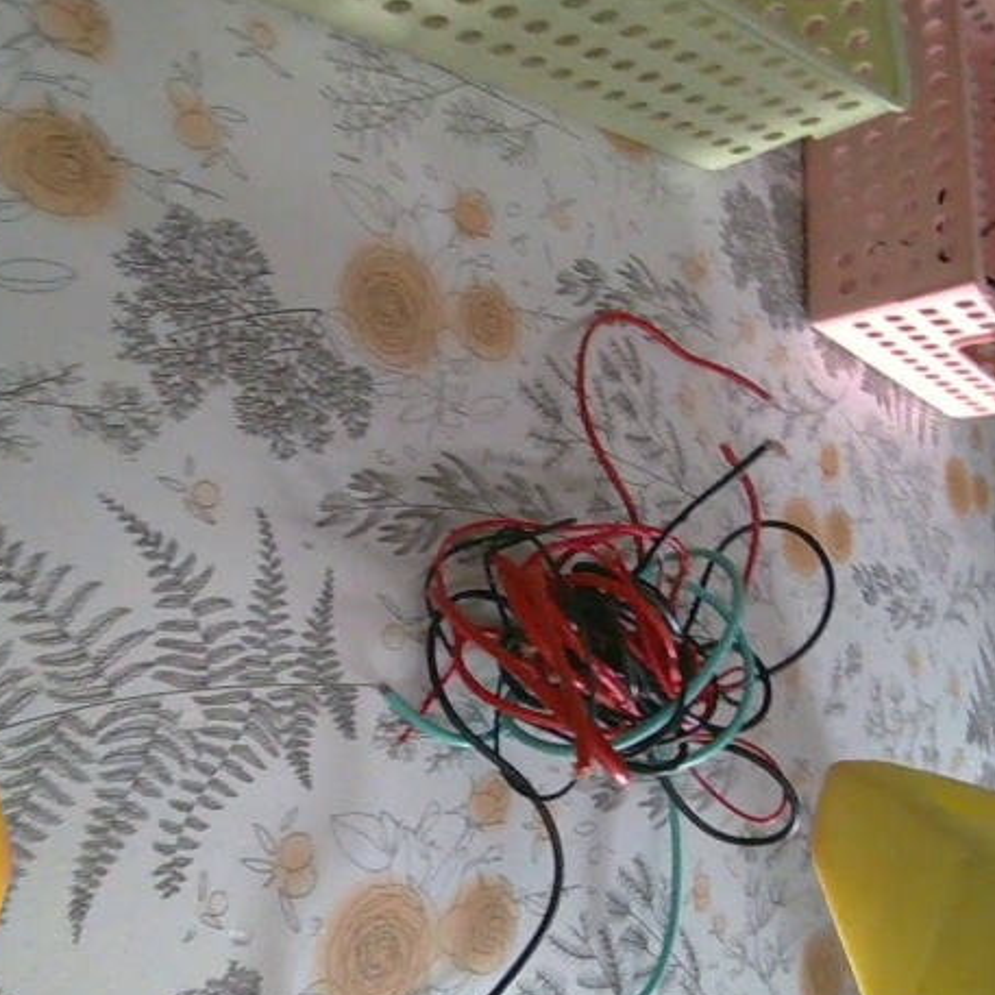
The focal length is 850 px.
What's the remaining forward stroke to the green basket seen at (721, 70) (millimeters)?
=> 271 mm.
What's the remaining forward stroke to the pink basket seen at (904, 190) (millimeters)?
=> 366 mm.
